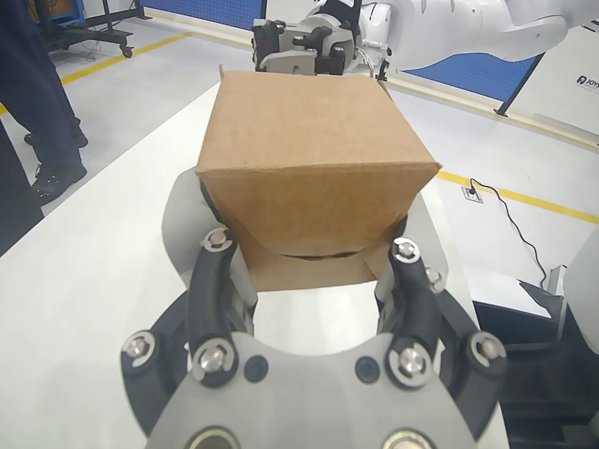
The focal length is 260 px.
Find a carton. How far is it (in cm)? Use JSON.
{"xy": [308, 150], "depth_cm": 8.2}
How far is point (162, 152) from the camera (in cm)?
45.3
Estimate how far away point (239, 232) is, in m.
0.097
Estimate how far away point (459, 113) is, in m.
2.727
